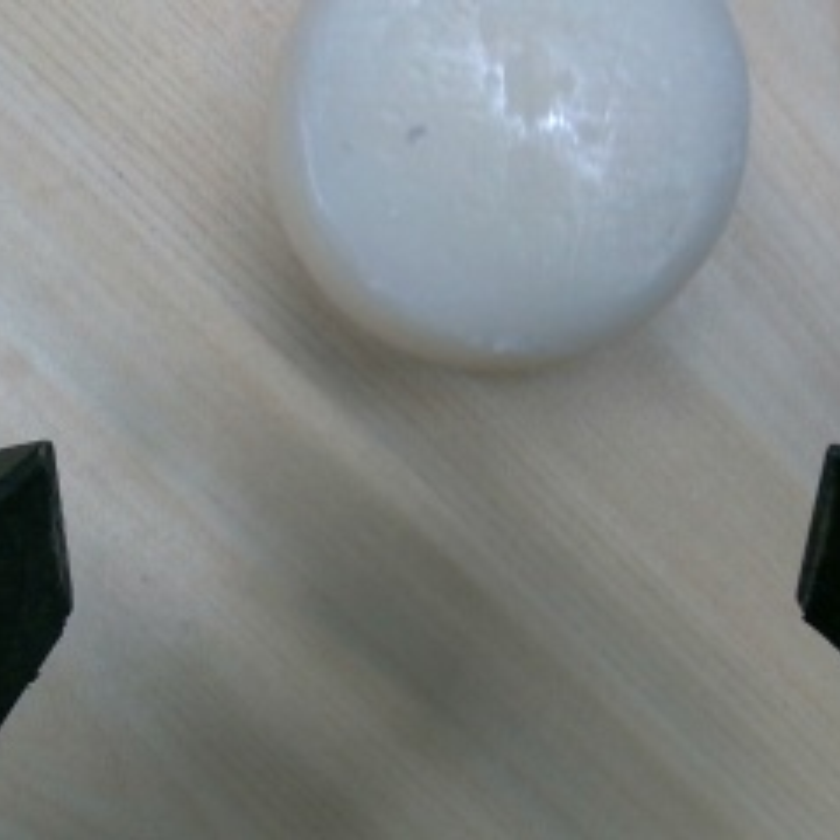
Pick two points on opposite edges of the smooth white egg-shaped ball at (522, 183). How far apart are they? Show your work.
Actual size ≈ 6.0 cm
Edges: (274, 183), (736, 183)
Apparent size = 736 − 274 = 462 px
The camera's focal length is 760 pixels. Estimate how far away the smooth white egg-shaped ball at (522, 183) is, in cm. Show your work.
Depth = focal length × actual size / apparent size = 760 × 6.0 / 462 = 9.9 cm
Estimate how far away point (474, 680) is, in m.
0.14
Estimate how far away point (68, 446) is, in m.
0.13
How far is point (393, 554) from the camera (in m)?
0.14
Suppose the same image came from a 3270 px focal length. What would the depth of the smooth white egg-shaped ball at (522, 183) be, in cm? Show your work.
Depth = focal length × actual size / apparent size = 3270 × 6.0 / 462 = 42.5 cm
